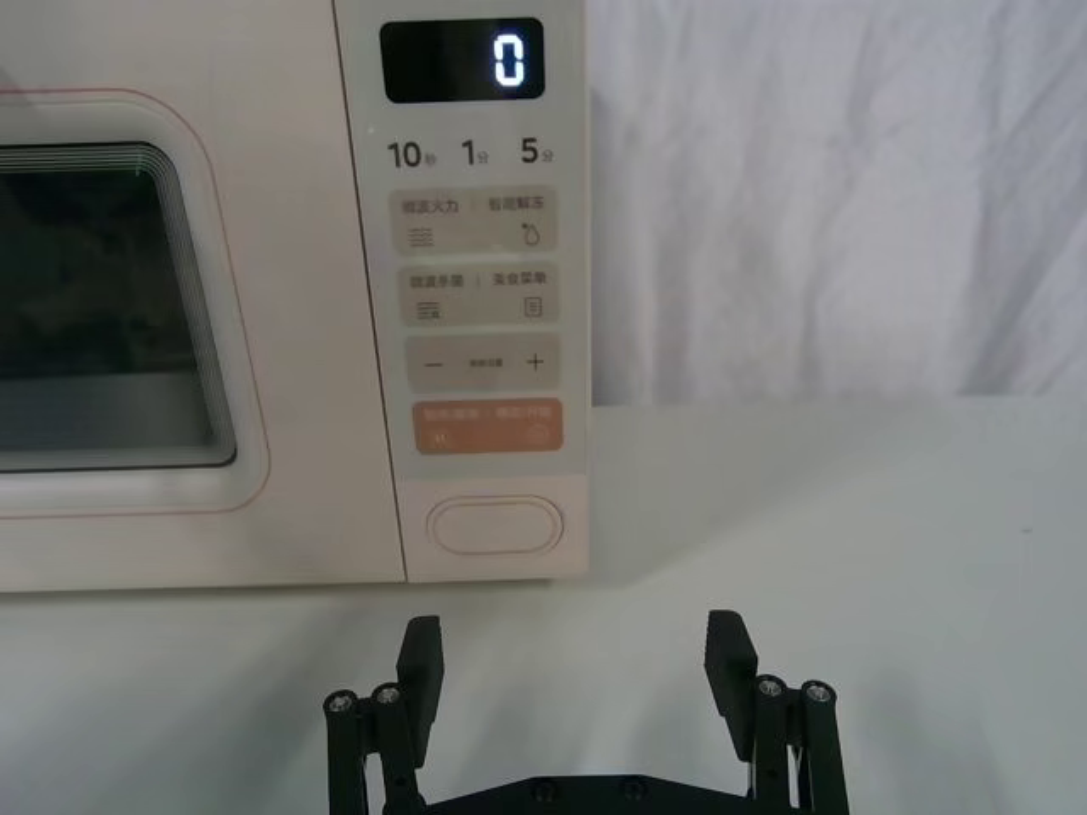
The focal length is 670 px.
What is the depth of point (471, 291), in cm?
24.1
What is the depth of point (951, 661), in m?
0.263
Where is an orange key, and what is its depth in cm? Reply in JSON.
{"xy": [495, 427], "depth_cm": 26.2}
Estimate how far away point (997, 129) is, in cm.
49.8
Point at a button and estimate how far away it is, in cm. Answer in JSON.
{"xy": [495, 525], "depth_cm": 27.9}
